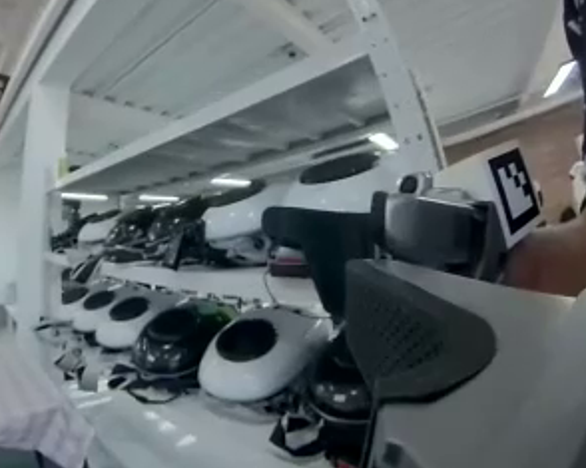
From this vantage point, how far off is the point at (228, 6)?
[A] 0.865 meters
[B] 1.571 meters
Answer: B
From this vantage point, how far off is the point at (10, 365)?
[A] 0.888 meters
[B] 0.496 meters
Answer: A
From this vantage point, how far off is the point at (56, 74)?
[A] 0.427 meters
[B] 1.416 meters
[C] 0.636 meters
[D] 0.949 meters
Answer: B
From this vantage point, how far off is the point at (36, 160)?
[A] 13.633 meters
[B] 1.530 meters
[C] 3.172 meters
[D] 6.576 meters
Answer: B
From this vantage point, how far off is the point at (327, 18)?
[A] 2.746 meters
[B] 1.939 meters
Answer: B
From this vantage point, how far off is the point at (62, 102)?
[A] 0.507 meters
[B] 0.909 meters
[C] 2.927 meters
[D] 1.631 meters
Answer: D
